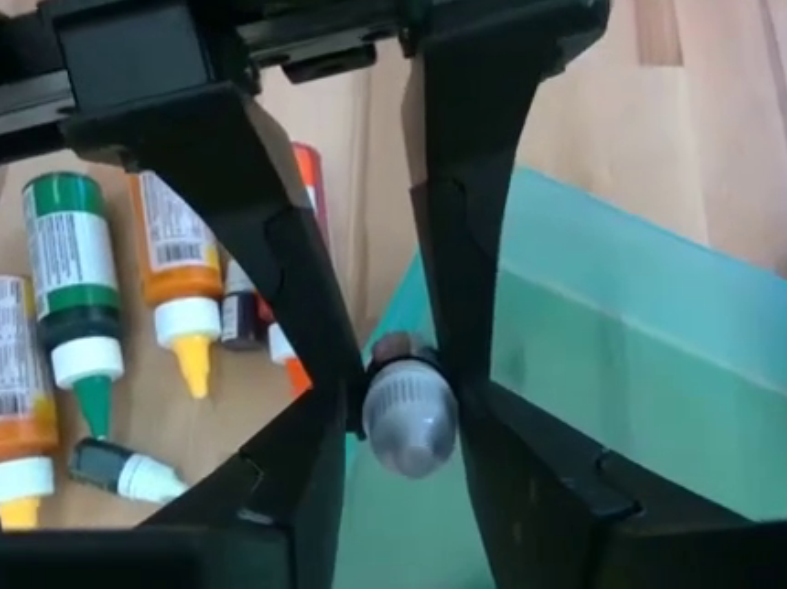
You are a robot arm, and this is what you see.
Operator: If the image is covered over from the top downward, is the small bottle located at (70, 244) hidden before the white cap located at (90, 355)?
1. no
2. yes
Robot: 2
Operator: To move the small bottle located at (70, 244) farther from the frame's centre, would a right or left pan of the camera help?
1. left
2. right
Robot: 2
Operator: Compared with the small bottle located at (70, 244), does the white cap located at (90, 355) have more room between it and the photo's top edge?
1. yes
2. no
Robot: 1
